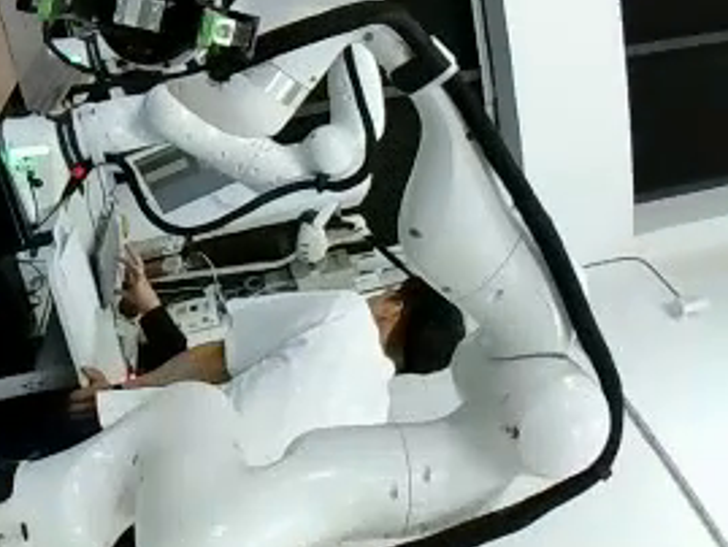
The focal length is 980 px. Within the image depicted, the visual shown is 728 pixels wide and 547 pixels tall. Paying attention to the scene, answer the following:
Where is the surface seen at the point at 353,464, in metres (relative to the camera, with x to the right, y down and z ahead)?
(-0.008, 0.168, 0.855)

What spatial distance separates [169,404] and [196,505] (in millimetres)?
136

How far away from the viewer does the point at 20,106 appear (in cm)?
199.1

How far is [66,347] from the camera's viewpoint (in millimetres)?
2015

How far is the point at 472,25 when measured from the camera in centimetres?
512.6

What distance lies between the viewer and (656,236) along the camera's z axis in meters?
5.394

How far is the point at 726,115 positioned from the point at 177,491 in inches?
204.62

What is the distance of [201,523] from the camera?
788mm

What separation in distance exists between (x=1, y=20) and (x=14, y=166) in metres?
0.365

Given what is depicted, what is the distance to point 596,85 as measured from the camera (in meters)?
5.075

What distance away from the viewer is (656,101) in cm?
524.3

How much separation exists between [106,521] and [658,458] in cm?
328.3

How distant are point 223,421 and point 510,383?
266 millimetres

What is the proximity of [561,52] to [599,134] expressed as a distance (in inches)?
20.07

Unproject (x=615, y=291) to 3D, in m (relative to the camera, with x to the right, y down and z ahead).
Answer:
(1.306, 0.079, 4.966)

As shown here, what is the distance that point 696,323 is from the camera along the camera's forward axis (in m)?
4.556

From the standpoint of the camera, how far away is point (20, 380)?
6.504 ft

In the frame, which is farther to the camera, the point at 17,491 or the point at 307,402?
the point at 307,402

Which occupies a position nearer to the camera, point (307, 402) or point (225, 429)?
point (225, 429)

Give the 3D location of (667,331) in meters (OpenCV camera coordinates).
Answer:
(1.456, 0.260, 4.543)
